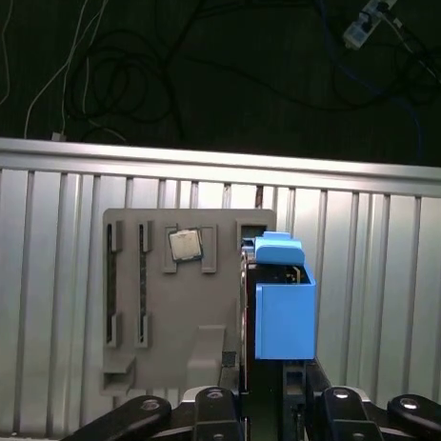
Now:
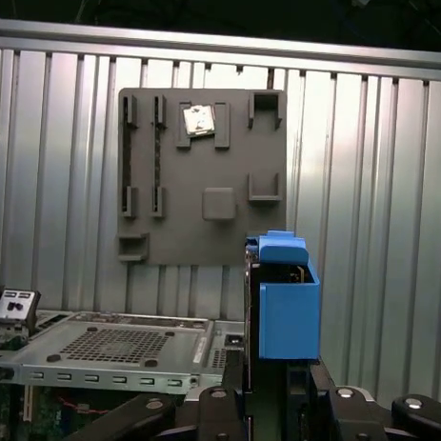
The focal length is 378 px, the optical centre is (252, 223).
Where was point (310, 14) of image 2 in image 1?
[304, 57]
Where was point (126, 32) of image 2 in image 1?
[110, 150]
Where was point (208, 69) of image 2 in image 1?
[195, 185]
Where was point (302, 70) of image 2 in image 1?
[291, 187]
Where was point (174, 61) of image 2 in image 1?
[160, 179]
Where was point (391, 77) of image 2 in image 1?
[383, 193]
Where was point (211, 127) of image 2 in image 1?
[198, 252]
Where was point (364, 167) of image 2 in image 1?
[355, 285]
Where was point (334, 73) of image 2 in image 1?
[325, 190]
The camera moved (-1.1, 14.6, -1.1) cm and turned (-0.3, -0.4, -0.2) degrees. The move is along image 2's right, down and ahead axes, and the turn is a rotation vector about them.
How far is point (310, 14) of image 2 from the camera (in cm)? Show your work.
Match in image 1: (304, 57)
Lens distortion: small
Corrected for the turn = (304, 57) rotated by (0.3, 0.4, 0.2) degrees = (307, 55)
Parallax in y = 55 − 14 = 41 px
Pixels from centre = 55 − 223 = -168 px
Depth = (focal length × move down − pixels from centre × move ahead) / parallax = (378 × 14.6 − (-168) × (-1.1)) / 41 = (5518.8 − 184.8) / 41 = 5334 / 41 = 130.1 cm
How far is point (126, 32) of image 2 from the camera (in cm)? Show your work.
Match in image 1: (110, 150)
Lens distortion: small
Corrected for the turn = (110, 150) rotated by (0.3, 0.4, 0.2) degrees = (113, 148)
Parallax in y = 148 − 32 = 116 px
Pixels from centre = 148 − 223 = -75 px
Depth = (focal length × move down − pixels from centre × move ahead) / parallax = (378 × 14.6 − (-75) × (-1.1)) / 116 = (5518.8 − 82.5) / 116 = 5436.3 / 116 = 46.9 cm
